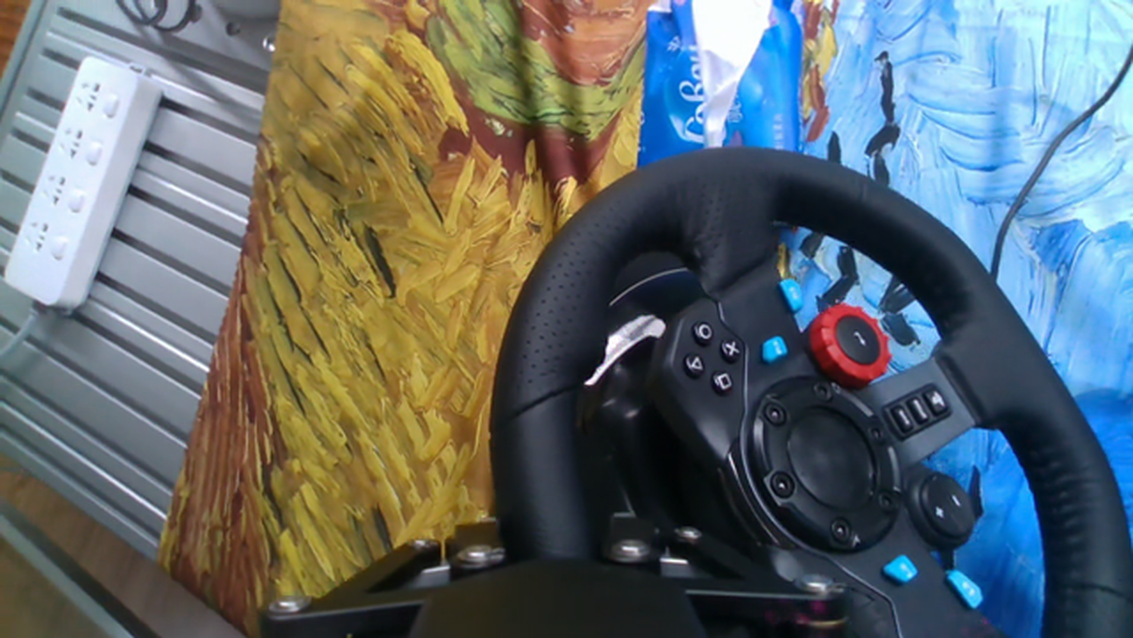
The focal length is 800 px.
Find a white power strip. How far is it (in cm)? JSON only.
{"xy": [115, 96], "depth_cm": 63.0}
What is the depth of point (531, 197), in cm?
52.7
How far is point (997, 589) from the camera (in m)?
0.41
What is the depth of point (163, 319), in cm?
62.6
